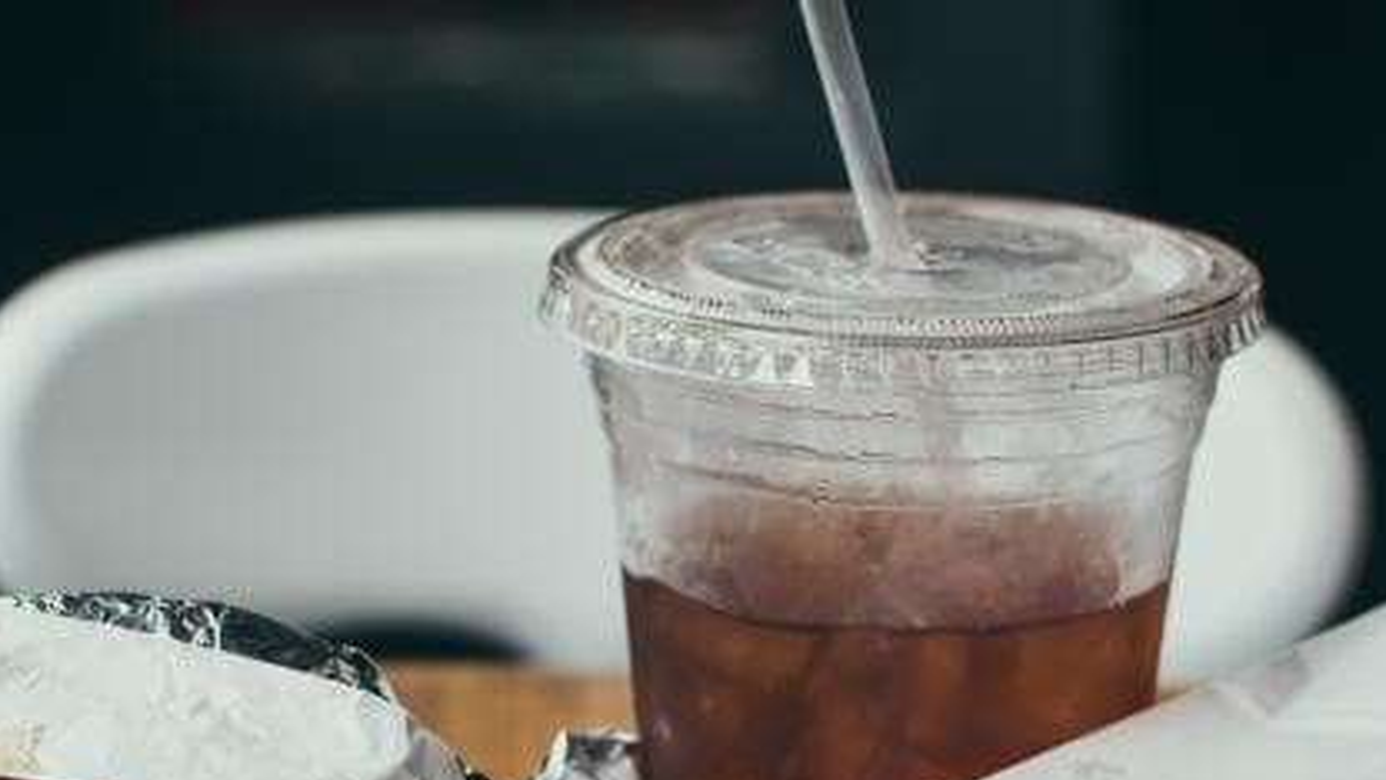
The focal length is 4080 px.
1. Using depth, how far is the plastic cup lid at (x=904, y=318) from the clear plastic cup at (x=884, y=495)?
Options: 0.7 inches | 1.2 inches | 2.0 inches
1.2 inches
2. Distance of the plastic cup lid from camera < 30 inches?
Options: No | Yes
Yes
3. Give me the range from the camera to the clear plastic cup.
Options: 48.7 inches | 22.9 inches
22.9 inches
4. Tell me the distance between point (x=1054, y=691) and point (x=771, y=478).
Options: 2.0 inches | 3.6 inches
2.0 inches
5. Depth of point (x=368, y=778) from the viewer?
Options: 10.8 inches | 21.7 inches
21.7 inches
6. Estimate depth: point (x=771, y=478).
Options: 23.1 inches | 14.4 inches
23.1 inches
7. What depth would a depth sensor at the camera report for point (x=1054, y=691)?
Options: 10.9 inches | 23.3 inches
23.3 inches
